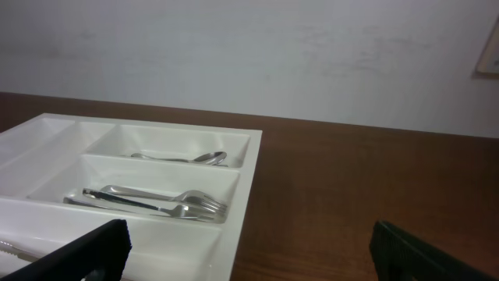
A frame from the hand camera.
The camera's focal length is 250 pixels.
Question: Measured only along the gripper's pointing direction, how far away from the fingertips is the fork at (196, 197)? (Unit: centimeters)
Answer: 21.2

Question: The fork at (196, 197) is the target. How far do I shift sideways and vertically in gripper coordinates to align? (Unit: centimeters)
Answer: left 7.1 / down 14.7

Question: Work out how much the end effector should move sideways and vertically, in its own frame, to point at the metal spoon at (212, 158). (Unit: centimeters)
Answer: left 6.0 / down 13.2

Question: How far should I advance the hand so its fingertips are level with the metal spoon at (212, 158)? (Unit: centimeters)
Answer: 29.6

